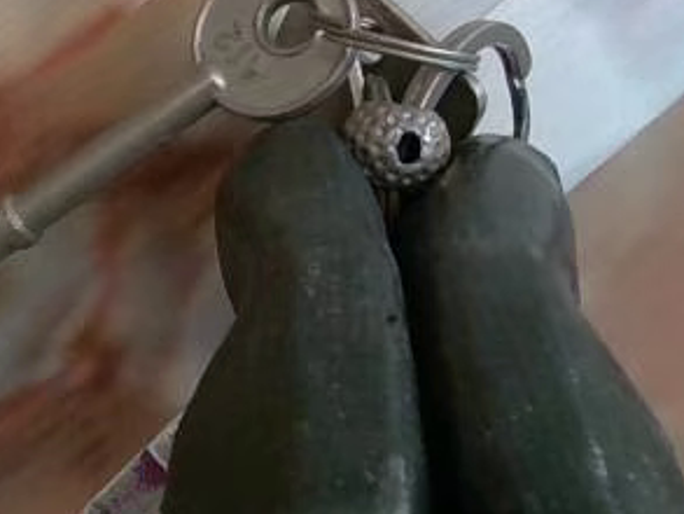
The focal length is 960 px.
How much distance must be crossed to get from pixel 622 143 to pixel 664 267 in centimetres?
3.0

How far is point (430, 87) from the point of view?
4.09 inches

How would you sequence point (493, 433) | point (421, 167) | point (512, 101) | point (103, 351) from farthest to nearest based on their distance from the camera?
point (103, 351) → point (512, 101) → point (421, 167) → point (493, 433)

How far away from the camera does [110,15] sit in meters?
0.118

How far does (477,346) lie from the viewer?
0.215 feet

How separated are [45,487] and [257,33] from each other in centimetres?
9.1

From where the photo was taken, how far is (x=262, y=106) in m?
0.108

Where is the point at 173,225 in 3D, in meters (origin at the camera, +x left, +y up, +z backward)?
(0.025, 0.005, -0.139)

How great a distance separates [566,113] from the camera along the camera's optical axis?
14.8 cm

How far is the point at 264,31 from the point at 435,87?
0.022 metres

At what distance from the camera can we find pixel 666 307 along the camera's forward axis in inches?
7.08

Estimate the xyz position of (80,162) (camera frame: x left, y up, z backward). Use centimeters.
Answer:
(3.3, 1.2, -11.7)

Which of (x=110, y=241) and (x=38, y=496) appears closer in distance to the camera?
(x=110, y=241)

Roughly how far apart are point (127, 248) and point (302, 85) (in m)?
0.046

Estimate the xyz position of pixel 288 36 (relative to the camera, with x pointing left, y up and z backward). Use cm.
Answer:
(0.7, 2.6, -11.1)

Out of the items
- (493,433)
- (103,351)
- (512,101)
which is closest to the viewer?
(493,433)

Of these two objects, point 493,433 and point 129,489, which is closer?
point 493,433

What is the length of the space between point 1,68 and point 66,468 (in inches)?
2.86

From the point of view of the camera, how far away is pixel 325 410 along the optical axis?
0.196 ft

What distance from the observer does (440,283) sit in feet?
0.241

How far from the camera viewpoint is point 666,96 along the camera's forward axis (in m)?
0.152

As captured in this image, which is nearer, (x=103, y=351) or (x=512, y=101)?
(x=512, y=101)

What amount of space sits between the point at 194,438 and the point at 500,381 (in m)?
0.020
